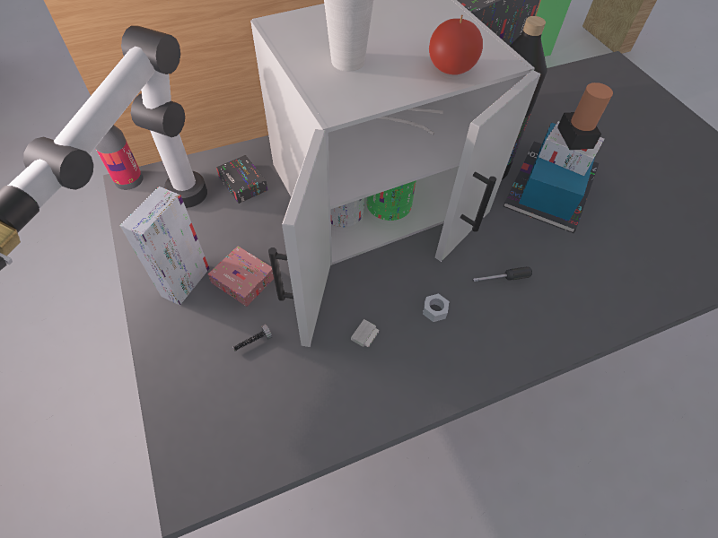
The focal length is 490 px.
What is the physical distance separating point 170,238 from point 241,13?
0.745 m

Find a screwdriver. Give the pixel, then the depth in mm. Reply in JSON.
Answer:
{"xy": [510, 274], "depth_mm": 846}

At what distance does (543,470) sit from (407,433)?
0.899m

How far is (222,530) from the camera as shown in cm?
128.8

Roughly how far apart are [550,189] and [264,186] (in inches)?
21.32

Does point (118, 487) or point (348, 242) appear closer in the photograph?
point (348, 242)

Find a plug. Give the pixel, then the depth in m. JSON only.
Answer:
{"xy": [364, 334], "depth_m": 0.780}

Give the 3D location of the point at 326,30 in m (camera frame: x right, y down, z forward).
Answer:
(-0.051, -0.370, 0.752)

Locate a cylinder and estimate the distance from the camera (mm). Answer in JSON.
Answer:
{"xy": [591, 106], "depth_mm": 812}

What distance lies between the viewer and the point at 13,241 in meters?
0.600

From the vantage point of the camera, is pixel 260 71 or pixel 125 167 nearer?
pixel 260 71

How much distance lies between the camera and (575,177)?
897mm

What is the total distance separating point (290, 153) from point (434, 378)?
0.444 metres

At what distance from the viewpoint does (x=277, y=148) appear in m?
0.913

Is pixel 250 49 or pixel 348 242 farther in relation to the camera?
pixel 250 49

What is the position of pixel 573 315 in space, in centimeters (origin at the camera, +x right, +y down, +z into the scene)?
(36.4, 7.8, 82.4)

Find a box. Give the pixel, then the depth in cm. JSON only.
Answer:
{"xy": [241, 178], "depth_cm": 94.5}

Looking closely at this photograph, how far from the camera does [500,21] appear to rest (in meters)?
0.890

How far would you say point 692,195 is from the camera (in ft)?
3.255

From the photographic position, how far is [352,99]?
65.6cm

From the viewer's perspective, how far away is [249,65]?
4.271ft
